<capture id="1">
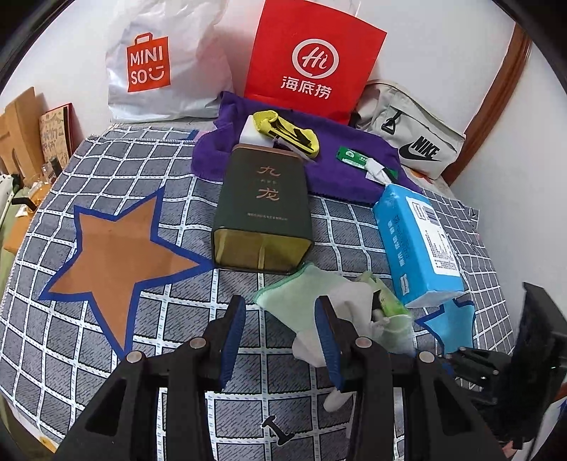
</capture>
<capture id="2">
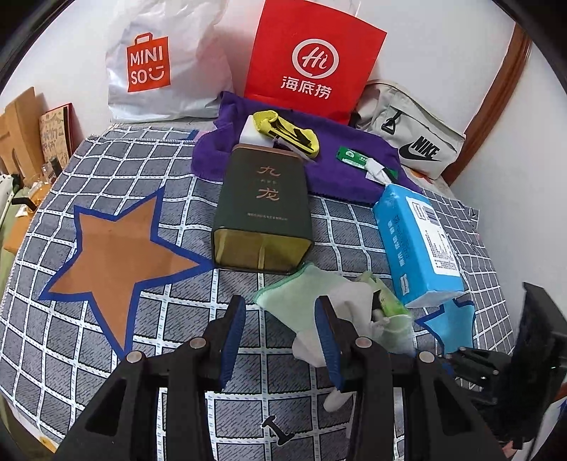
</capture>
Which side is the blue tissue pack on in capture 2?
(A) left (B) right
(B) right
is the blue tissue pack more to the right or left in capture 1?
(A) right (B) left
(A) right
